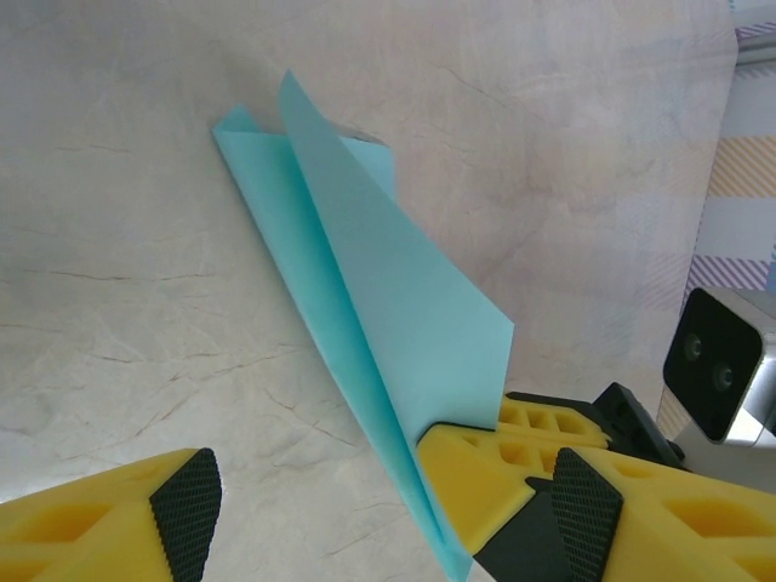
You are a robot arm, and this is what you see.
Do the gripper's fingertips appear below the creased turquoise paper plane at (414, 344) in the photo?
Yes.
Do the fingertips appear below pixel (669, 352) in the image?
Yes.
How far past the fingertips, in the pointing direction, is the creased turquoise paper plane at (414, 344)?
6.1 centimeters more.
